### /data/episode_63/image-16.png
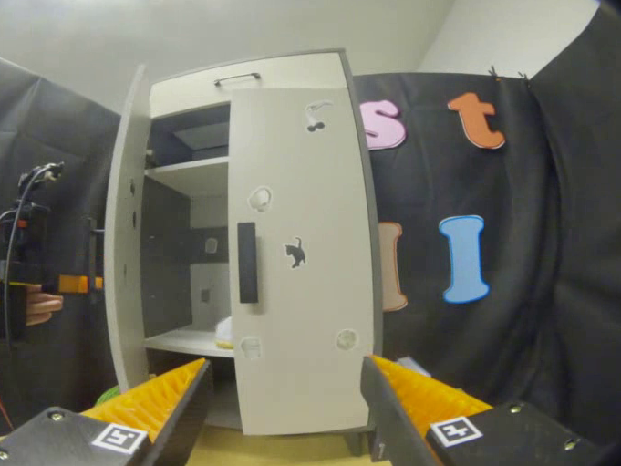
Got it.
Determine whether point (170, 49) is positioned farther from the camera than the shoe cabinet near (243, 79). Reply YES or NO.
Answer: YES
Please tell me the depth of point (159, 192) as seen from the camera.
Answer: 0.645 meters.
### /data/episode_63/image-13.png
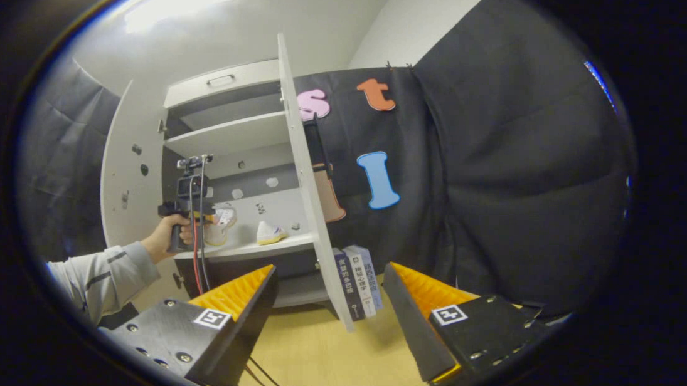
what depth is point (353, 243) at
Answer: That's 0.918 meters.
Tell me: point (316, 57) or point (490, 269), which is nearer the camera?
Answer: Point (490, 269).
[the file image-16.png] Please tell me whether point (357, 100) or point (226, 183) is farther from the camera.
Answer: My answer is point (226, 183).
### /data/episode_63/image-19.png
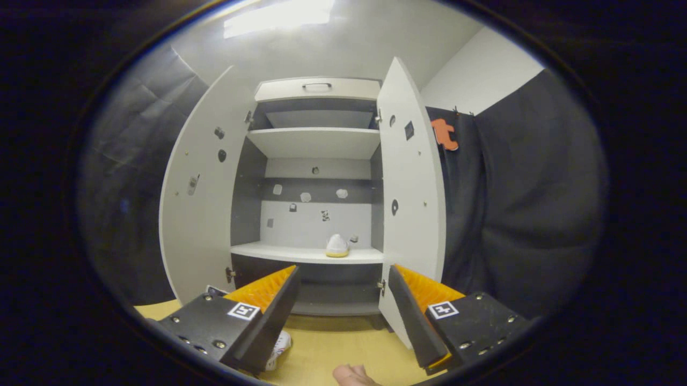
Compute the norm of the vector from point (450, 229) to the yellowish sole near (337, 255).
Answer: ~0.678 meters
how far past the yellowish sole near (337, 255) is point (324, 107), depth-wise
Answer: The gap is 0.156 meters.
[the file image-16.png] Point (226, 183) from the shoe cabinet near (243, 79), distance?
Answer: 0.311 meters
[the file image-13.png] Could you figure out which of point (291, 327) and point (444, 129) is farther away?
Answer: Point (444, 129) is deeper.
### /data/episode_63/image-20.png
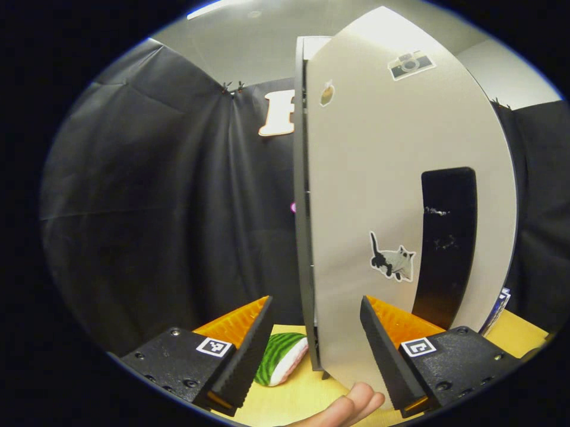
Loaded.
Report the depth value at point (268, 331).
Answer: Somewhere near 0.108 meters.
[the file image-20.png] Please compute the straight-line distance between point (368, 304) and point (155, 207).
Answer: Roughly 0.473 meters.
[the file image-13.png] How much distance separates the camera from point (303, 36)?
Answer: It's 1.466 meters away.
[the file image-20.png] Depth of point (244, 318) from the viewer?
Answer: 0.104 meters.
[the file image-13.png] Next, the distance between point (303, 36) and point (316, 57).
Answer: Looks like 0.448 meters.
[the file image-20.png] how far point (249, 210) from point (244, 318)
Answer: It comes to 0.565 meters.
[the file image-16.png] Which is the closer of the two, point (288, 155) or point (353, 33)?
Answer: Looks like point (288, 155).
